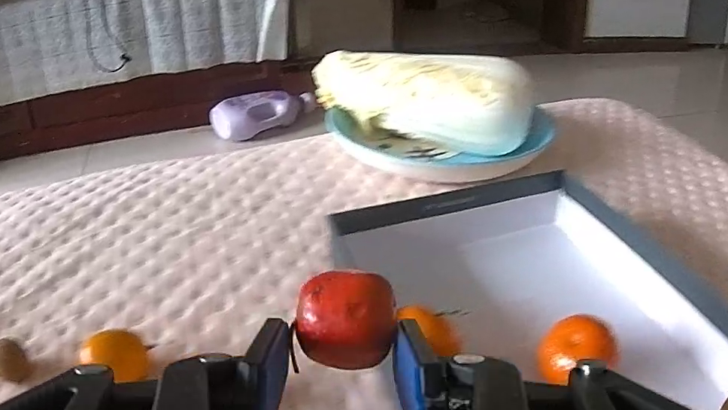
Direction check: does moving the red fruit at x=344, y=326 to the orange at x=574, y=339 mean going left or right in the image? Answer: right
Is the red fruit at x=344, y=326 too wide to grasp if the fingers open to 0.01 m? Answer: yes
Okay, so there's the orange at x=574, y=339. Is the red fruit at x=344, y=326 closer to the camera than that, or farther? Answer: closer
